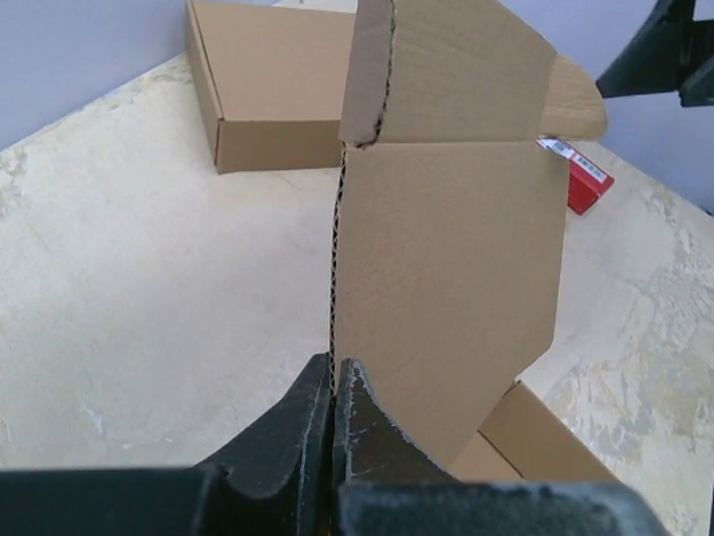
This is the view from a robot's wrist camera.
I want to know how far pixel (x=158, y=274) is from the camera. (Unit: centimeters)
Looks like 43.6 cm.
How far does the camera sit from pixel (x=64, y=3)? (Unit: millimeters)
I'd estimate 439 mm.
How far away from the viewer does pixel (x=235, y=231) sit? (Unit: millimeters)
The depth is 482 mm.
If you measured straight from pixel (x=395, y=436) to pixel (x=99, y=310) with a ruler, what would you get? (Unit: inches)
That's roughly 14.8 in.
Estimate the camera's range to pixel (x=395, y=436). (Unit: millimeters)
89 mm from the camera.
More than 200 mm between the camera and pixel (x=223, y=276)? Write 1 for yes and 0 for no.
1
